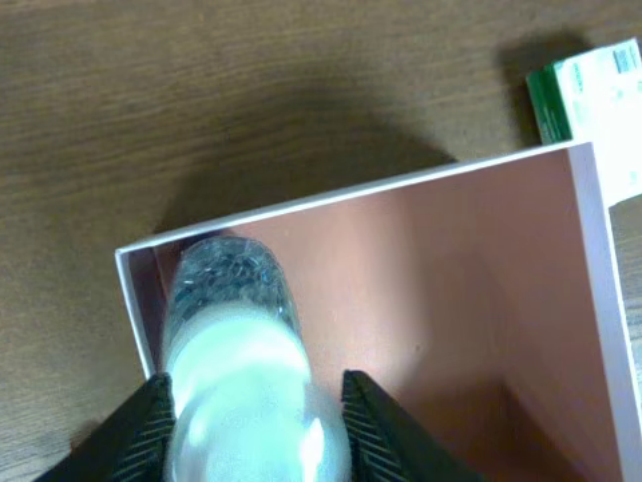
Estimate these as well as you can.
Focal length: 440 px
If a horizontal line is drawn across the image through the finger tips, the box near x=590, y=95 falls above it.
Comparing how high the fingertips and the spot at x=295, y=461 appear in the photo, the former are higher.
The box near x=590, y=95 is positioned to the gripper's right.
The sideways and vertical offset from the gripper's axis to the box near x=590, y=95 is 0.182 m to the right and 0.040 m up.
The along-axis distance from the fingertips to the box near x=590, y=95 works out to 0.180 m.
